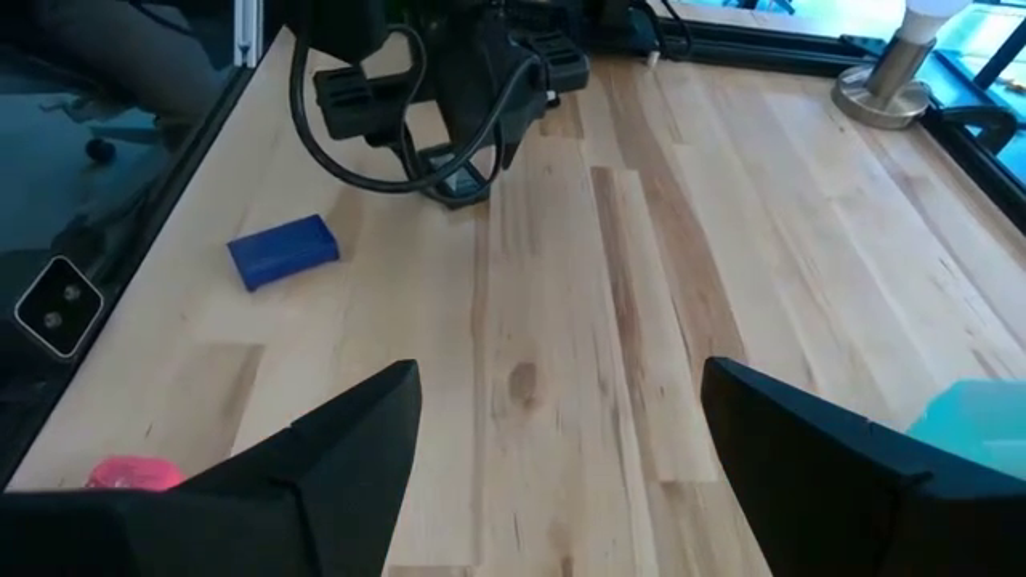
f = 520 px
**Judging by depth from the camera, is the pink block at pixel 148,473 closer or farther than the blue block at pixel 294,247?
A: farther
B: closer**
B

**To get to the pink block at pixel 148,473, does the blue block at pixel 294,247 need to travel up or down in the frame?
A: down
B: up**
A

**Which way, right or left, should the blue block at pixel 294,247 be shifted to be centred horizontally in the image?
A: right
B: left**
A

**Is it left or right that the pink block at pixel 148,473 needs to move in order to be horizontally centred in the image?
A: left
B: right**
B

